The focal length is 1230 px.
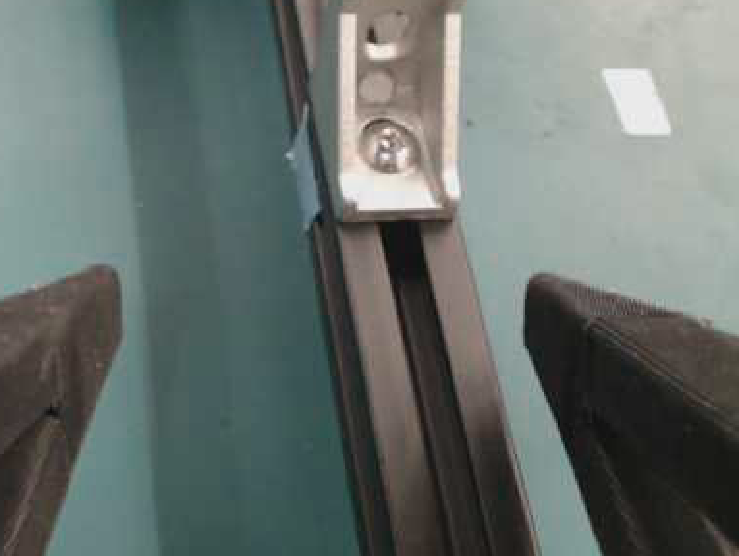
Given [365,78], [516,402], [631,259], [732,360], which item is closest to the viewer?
[732,360]

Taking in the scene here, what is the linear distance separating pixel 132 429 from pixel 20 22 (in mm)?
91

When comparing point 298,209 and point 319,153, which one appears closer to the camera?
point 319,153

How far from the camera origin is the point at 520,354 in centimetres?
22.1

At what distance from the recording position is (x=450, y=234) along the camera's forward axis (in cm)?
18.6

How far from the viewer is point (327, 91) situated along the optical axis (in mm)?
185

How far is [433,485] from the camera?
16.5cm

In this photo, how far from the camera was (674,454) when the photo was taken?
121 millimetres

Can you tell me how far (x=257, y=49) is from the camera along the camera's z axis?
0.246 metres

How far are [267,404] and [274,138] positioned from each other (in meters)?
0.057

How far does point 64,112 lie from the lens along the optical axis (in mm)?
229

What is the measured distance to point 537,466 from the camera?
0.209m

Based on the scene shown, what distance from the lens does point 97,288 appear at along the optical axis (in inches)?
6.02

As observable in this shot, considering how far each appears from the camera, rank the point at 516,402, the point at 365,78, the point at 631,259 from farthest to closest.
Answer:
the point at 631,259 → the point at 516,402 → the point at 365,78

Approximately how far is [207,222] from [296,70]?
34mm

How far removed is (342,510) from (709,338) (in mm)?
84

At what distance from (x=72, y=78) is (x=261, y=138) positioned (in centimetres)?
3.8

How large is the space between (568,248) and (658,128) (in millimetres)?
40

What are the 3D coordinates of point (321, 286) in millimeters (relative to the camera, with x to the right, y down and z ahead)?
(-8, 1, 193)

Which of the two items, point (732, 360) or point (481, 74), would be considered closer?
point (732, 360)

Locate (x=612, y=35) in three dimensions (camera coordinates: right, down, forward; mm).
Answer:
(53, -53, 269)

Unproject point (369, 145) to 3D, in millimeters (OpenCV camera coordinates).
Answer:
(0, -20, 187)
